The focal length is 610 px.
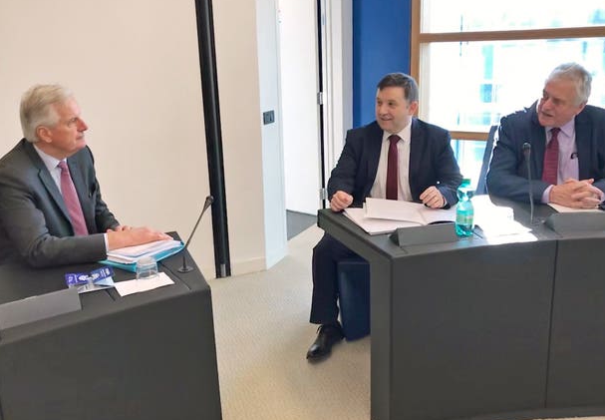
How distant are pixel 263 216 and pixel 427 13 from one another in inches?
67.9

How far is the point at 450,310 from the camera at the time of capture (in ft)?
6.33

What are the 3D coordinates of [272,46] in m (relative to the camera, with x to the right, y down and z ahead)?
(-0.17, -0.92, 3.45)

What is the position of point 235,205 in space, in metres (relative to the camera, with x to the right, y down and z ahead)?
(-0.38, -0.03, 3.48)

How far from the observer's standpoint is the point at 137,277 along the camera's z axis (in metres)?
1.71

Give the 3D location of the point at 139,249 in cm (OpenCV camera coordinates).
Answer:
(-50, 12, 188)

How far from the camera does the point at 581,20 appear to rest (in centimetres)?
367

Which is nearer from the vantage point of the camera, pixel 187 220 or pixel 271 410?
pixel 271 410

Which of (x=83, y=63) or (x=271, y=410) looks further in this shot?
(x=83, y=63)

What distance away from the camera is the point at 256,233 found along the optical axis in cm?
358

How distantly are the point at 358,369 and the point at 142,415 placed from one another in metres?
1.11

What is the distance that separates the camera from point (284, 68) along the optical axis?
4.37 m

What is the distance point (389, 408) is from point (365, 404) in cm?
31

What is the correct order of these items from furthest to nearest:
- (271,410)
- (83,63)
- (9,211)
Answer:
(83,63) > (271,410) > (9,211)

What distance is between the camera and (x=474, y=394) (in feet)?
6.73

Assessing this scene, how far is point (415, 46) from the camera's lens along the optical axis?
4.01m

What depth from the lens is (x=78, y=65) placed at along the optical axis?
294 centimetres

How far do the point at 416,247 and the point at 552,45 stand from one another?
2.49m

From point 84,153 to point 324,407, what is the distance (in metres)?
1.29

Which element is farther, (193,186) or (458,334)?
(193,186)

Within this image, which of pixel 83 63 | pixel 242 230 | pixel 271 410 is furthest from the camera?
pixel 242 230

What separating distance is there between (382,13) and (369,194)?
1947 mm

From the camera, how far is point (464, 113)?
4158 mm
